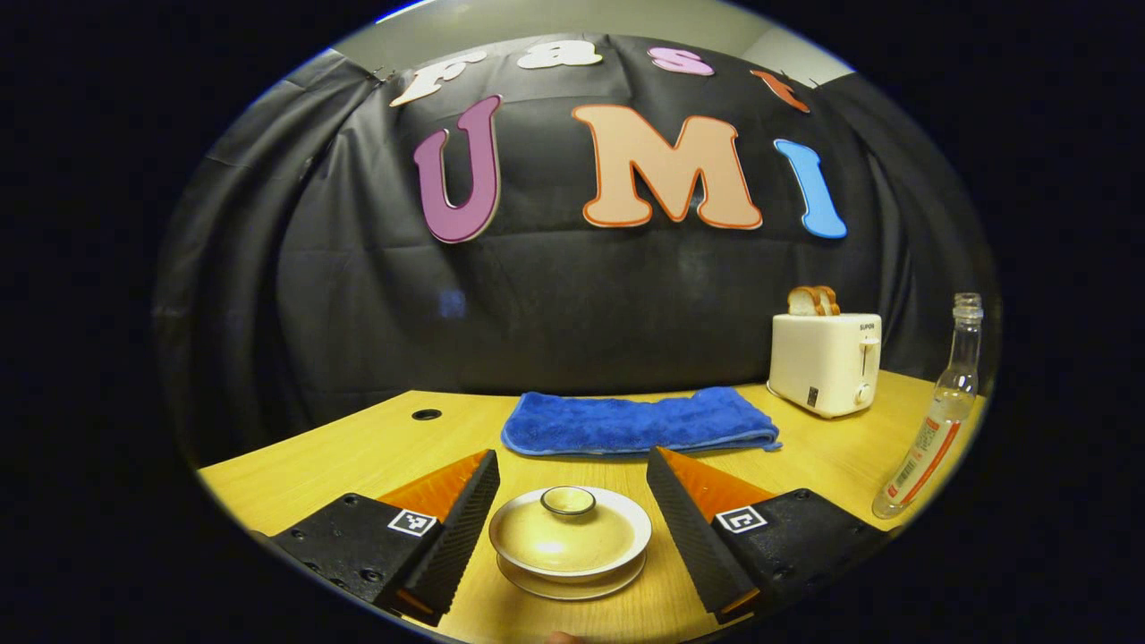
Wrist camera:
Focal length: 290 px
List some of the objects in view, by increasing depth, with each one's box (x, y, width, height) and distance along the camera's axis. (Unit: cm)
- blue towel: [502, 387, 279, 68]; 28.3 cm
- bread slice: [787, 286, 39, 30]; 35.4 cm
- orange letter: [572, 105, 190, 124]; 38.7 cm
- purple letter: [414, 95, 87, 148]; 44.9 cm

